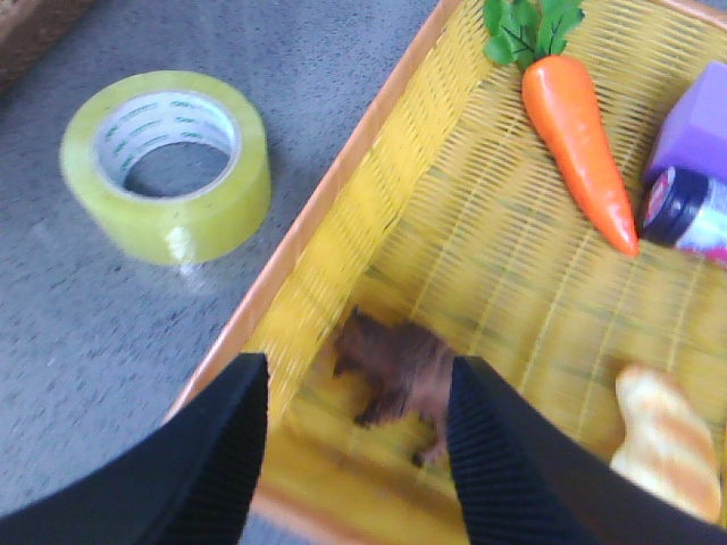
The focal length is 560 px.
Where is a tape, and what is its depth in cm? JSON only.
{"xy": [152, 110], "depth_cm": 34.4}
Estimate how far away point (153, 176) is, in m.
0.363
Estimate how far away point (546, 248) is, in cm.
34.7
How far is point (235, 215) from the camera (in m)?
0.317
